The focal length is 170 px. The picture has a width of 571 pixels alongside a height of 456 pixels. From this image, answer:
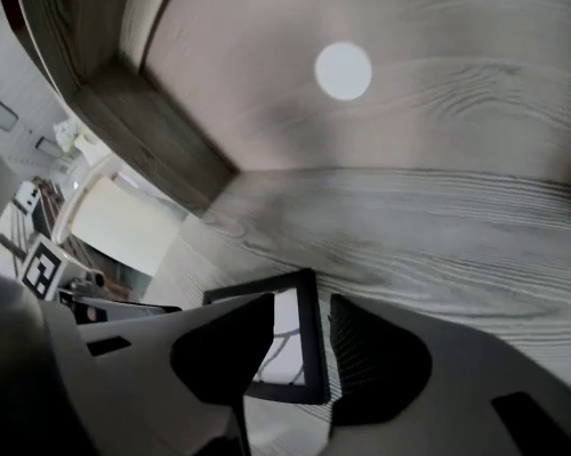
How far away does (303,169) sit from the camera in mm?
257

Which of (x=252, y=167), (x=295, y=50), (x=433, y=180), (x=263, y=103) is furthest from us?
(x=252, y=167)

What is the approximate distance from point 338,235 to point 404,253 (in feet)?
0.219

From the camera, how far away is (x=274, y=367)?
0.141 meters

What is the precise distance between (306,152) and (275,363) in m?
0.248

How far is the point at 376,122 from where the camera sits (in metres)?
0.135

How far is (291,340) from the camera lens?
0.475ft

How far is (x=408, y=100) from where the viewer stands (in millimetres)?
100

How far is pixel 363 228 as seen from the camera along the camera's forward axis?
0.530 ft

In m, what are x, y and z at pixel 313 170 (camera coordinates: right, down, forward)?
(0.041, -0.085, 0.243)

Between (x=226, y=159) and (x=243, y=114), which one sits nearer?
(x=243, y=114)

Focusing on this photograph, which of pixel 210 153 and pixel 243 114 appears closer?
pixel 243 114

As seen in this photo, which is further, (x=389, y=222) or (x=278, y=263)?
(x=278, y=263)

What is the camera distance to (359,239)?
6.26 inches

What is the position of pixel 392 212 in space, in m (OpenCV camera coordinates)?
(0.106, -0.014, 0.151)

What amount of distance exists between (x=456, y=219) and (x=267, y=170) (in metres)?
0.290

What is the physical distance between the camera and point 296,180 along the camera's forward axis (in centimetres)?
25.1

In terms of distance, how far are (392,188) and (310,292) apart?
0.452 feet

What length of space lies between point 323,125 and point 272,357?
0.810 ft

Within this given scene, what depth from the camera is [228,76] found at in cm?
15.7

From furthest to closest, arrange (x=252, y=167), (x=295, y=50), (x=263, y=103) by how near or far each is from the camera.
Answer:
(x=252, y=167) → (x=263, y=103) → (x=295, y=50)

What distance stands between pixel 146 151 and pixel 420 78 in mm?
397

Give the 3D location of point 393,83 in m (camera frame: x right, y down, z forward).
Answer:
(0.086, -0.117, 0.095)
